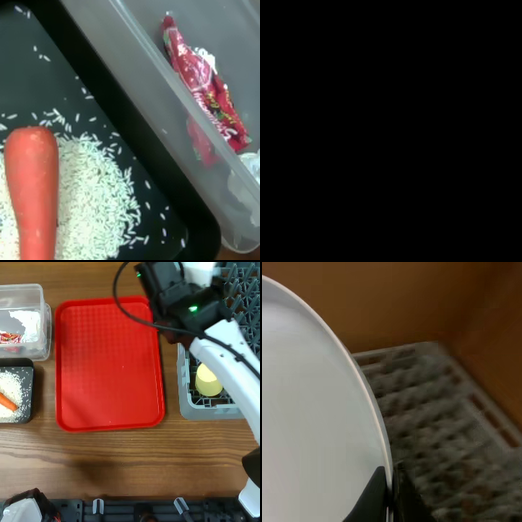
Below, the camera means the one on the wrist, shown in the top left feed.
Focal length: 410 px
<question>What's the range from the camera to the carrot at (31, 215)? [inches] A rough figure will do.</question>
<answer>11 inches</answer>
<question>How far is the carrot at (31, 215) from the spot at pixel (17, 135)? [inches] A rough figure will do.</question>
<answer>2 inches</answer>
<question>I wonder if the black tray at (158, 174) is further away from the camera than the spot at pixel (17, 135).</question>
<answer>yes</answer>
<question>Estimate depth: the spot at pixel (34, 25). [inches] A rough figure will do.</question>
<answer>13 inches</answer>
<question>For the log: distance between the black tray at (158, 174) and the spot at pixel (85, 240)? [inches] A rough figure will do.</question>
<answer>3 inches</answer>
<question>Check whether the distance from the camera to the spot at pixel (106, 231) is below 6 inches.</question>
<answer>no</answer>
<question>How far from the camera would you say the spot at pixel (206, 63) is? [inches] A rough figure will do.</question>
<answer>14 inches</answer>
